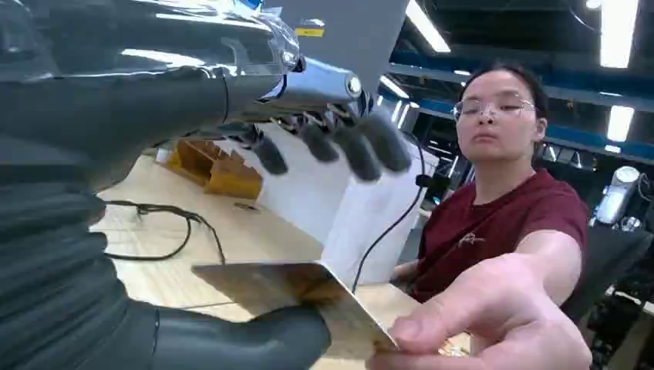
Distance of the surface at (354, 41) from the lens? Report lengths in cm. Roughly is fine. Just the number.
40
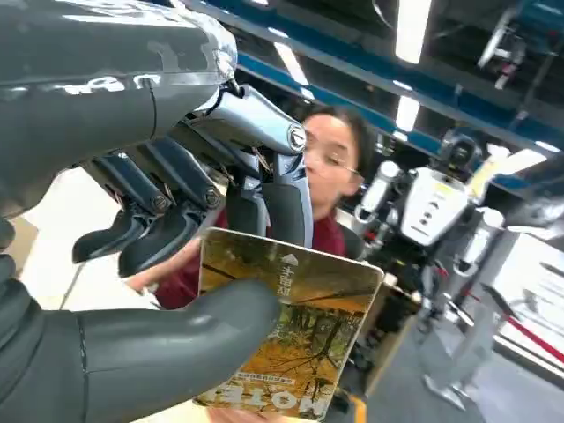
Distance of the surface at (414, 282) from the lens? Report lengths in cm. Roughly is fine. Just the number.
199
